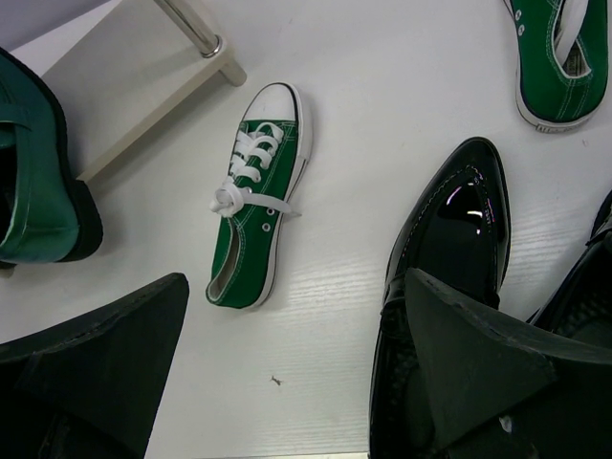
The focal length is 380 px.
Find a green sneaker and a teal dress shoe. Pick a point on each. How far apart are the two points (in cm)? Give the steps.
Green sneaker: at (273, 143), depth ≈ 38.4 cm
Teal dress shoe: at (50, 219), depth ≈ 39.3 cm
Offset in the image plane ≈ 24.8 cm
Depth offset = 39.3 - 38.4 = 0.9 cm
Total distance = sqrt(offset in the image plane^2 + depth offset^2) = sqrt(24.8^2 + 0.9^2) = 24.8 cm
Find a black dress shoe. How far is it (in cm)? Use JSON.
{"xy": [453, 238], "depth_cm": 31.0}
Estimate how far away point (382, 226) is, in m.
0.391
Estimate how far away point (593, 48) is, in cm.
32.0
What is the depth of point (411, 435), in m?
0.276
